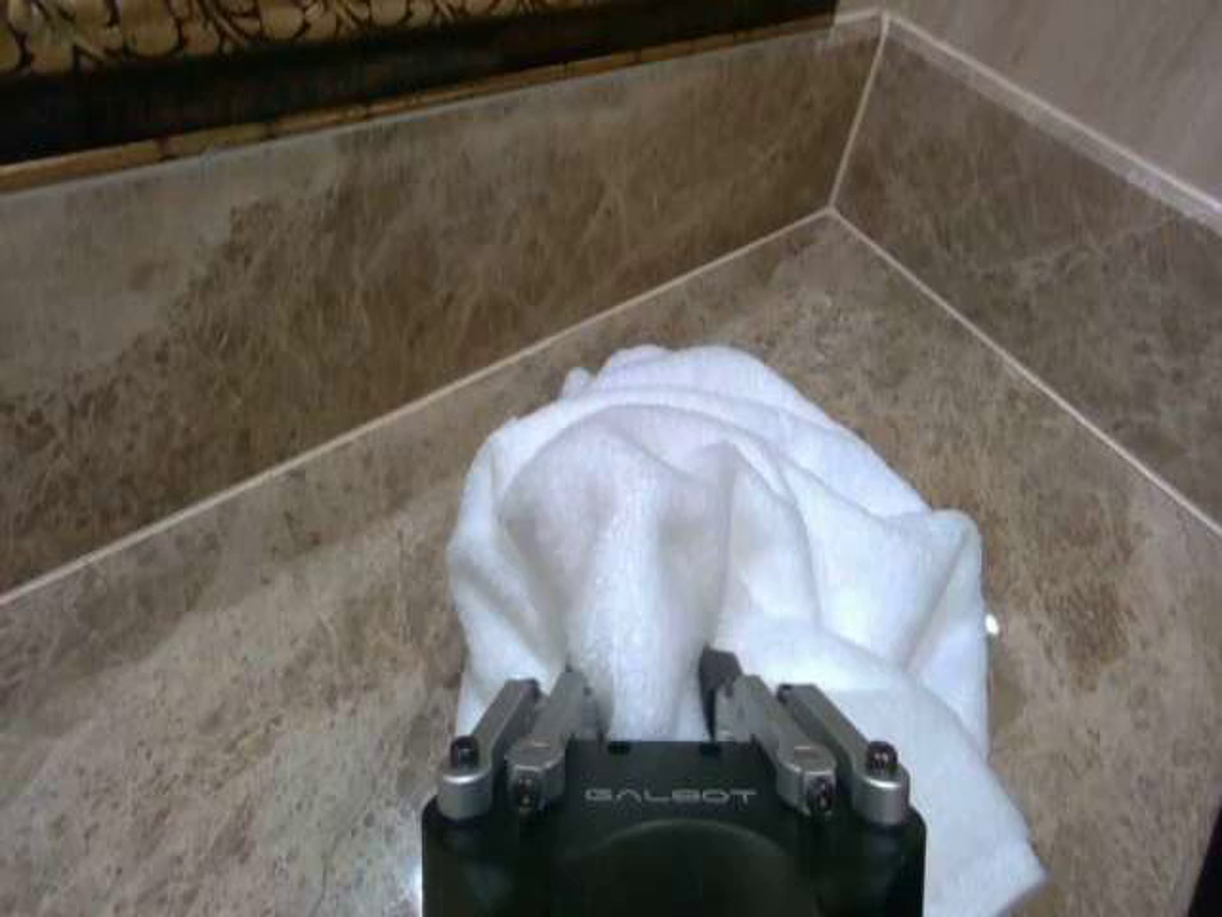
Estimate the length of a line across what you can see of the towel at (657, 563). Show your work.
Physical span ~ 20.1 cm
Edges: (465, 489), (986, 691)
Span in the image = sqrt((986 - 465)**2 + (691 - 489)**2) = 559 px
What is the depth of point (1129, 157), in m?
0.38
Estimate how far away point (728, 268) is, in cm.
46.6
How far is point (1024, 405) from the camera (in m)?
0.43
